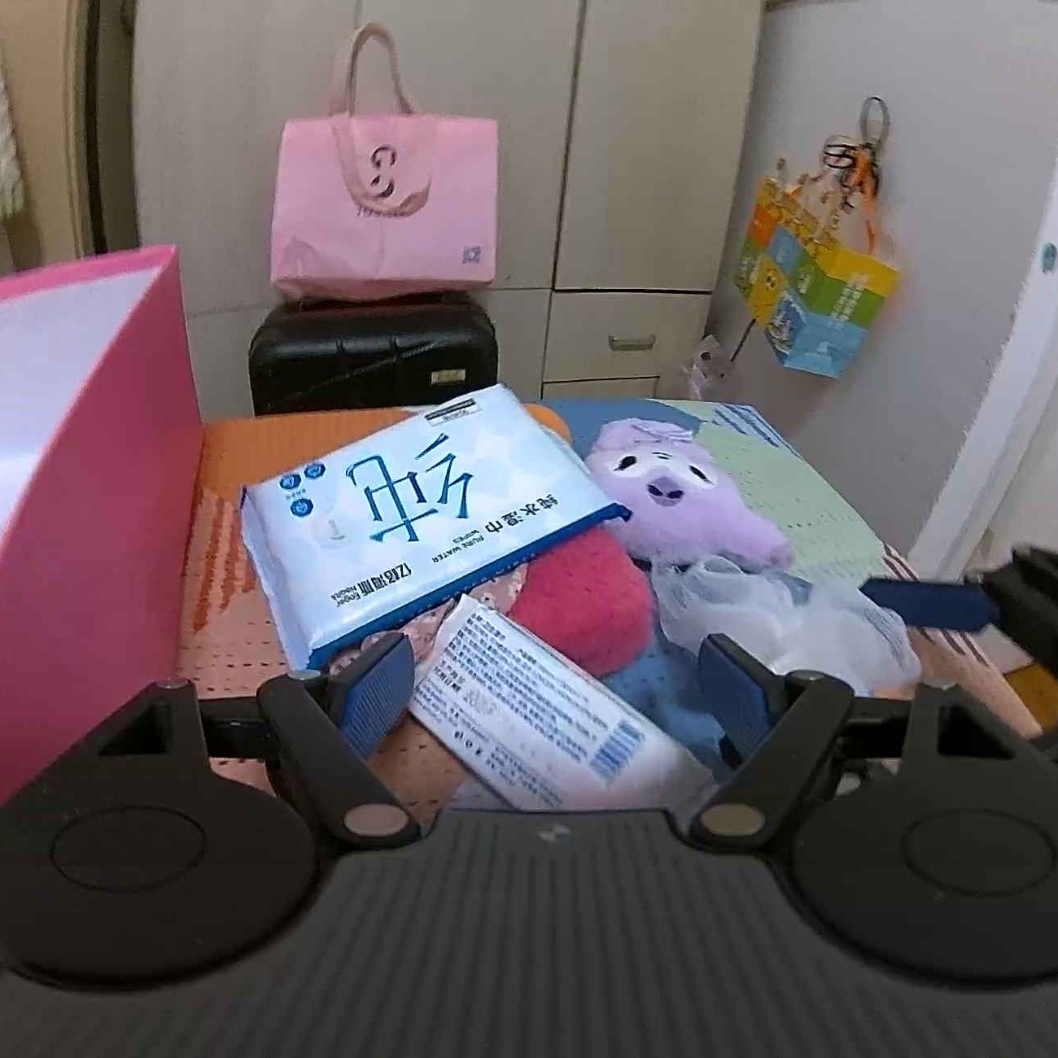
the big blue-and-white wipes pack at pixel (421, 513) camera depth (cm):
20
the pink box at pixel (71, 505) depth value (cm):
11
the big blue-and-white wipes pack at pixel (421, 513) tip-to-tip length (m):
0.12
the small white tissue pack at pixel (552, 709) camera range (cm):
16
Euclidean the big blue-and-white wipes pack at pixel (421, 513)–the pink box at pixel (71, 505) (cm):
11
